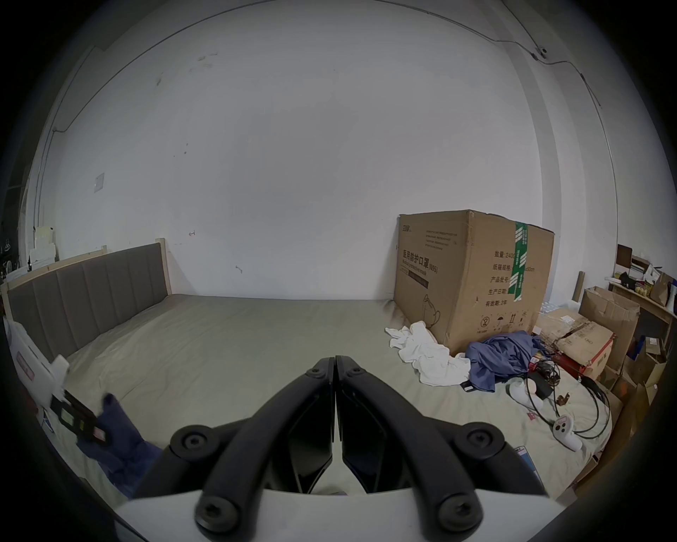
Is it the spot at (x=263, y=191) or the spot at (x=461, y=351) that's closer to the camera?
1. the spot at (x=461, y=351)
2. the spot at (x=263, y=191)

1. the spot at (x=461, y=351)

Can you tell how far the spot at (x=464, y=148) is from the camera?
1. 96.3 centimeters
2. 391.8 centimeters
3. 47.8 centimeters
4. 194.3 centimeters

1. 96.3 centimeters

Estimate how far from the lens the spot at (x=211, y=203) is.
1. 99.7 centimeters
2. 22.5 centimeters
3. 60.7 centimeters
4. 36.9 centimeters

1. 99.7 centimeters

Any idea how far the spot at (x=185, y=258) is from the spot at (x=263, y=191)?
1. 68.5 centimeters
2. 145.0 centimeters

1. 68.5 centimeters

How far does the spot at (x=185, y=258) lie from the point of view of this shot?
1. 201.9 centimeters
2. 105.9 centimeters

2. 105.9 centimeters

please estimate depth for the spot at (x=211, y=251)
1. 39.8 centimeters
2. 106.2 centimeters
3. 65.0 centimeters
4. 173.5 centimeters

2. 106.2 centimeters

